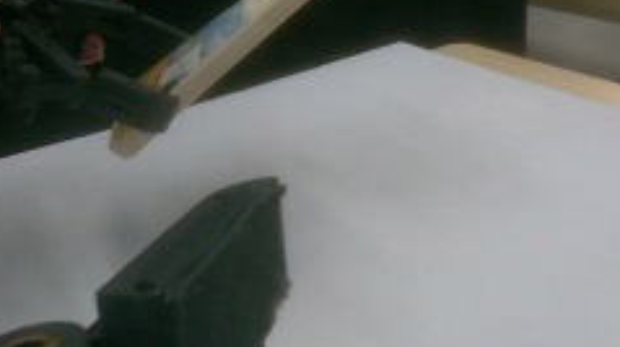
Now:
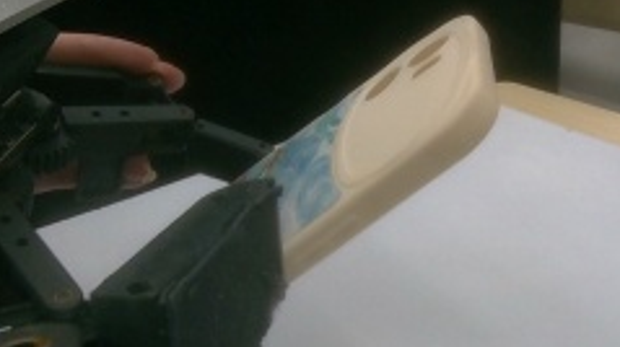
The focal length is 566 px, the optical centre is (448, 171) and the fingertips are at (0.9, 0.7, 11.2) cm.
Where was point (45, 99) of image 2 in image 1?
out of view
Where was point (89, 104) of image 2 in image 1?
out of view
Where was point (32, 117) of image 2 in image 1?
out of view
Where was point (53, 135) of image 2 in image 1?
[46, 3]
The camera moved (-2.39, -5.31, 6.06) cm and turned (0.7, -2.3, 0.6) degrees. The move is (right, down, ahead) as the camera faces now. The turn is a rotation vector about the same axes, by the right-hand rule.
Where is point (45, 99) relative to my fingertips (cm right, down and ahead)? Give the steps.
In image 1: out of view, so can't triangulate
Depth ≈ 20.5 cm
Right of the camera ≈ -14.8 cm
Down from the camera ≈ -2.6 cm
From the fingertips = (right, down, depth) − fingertips = (-14.8, -2.6, 20.5) − (0.9, 0.7, 11.2) = (-15.7, -3.3, 9.3) cm
If I closed now, would that point be between the fingertips? no
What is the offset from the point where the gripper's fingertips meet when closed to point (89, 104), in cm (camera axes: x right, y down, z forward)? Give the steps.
In image 1: out of view, so can't triangulate
Depth ≈ 22.9 cm
Right of the camera ≈ -14.7 cm
Down from the camera ≈ -2.7 cm
From the fingertips = (right, down, depth) − fingertips = (-14.7, -2.7, 22.9) − (0.9, 0.7, 11.2) = (-15.6, -3.4, 11.7) cm
If I closed now, would that point be between the fingertips? no
